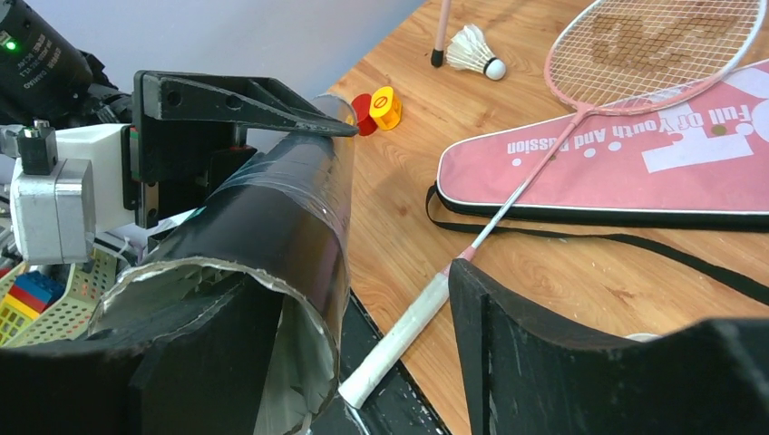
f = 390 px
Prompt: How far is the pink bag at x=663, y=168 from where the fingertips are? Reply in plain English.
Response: Roughly 0.364 m.

